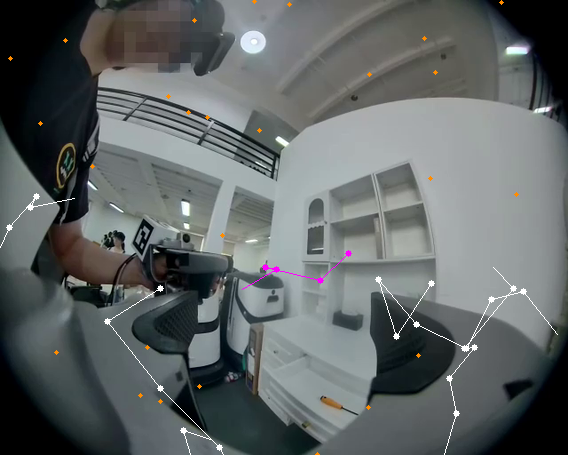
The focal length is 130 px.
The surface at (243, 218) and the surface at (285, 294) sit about 267 cm from each other.
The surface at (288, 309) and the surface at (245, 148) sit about 295 cm from each other.
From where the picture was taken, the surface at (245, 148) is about 250 cm away.
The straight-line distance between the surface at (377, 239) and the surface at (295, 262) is 102 cm.
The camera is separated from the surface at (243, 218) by 373 cm.
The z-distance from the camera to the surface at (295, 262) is 161 cm.
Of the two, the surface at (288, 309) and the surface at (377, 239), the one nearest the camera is the surface at (377, 239).
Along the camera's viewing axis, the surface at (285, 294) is 159 cm out.
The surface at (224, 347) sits 112 cm from the camera.
